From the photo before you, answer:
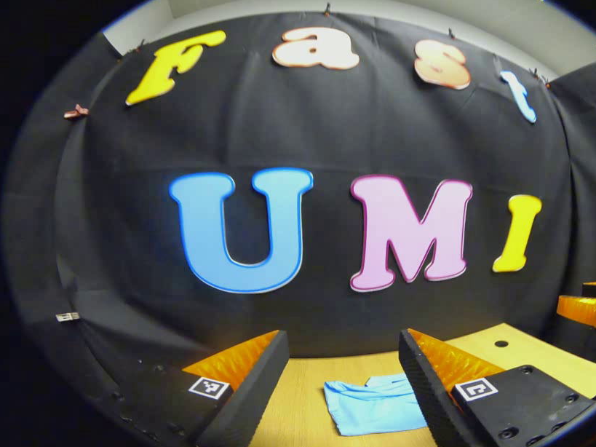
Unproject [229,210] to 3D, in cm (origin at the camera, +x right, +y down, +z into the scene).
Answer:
(-15.8, -3.5, 51.7)

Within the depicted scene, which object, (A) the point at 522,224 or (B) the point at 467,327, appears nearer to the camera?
(A) the point at 522,224

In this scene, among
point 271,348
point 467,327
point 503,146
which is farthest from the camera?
point 467,327

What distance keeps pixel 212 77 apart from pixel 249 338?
83.6 centimetres

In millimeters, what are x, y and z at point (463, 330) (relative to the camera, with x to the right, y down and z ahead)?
(528, 411, 551)

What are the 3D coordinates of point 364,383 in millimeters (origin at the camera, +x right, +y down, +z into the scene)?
(150, 492, 471)

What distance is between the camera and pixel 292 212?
512mm

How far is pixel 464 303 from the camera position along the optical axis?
0.53 meters

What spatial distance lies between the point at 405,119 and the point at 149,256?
777 mm

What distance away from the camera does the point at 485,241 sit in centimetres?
49.4

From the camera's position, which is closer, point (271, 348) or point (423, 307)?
point (271, 348)

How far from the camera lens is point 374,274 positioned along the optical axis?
1.713ft

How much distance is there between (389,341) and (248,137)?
0.74 metres

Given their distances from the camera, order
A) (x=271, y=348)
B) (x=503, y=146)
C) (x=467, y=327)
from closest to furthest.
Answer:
(x=271, y=348) → (x=503, y=146) → (x=467, y=327)

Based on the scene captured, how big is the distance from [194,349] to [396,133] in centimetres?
91.2

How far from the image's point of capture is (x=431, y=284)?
523 mm

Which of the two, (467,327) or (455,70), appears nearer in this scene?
(455,70)

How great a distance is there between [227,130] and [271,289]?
443mm

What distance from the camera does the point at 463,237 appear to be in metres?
0.50

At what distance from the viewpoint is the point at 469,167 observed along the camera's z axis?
47.6 cm

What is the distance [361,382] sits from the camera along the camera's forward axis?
0.47m

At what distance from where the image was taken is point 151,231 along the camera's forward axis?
0.53 metres

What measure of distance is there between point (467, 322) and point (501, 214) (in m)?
0.42
